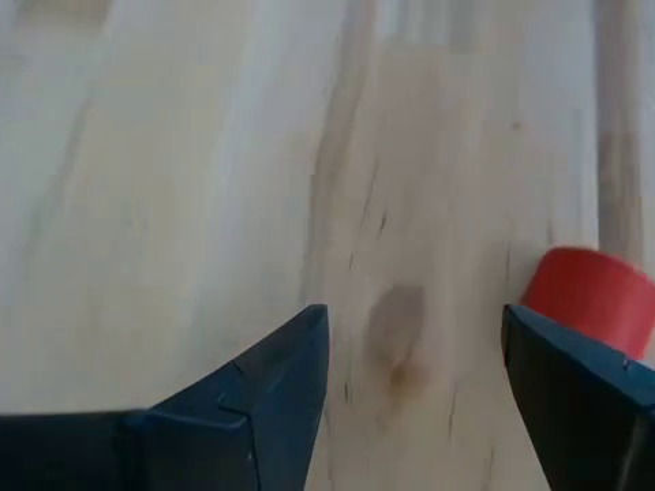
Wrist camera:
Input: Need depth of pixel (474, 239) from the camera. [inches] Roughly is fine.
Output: 5 inches
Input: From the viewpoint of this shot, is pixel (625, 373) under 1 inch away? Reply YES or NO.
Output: NO
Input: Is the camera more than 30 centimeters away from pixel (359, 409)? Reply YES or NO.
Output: NO
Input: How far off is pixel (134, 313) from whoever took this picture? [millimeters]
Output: 138 millimeters
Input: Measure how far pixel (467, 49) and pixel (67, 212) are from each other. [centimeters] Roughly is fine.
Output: 15 centimeters
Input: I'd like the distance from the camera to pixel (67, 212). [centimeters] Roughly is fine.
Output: 15 centimeters
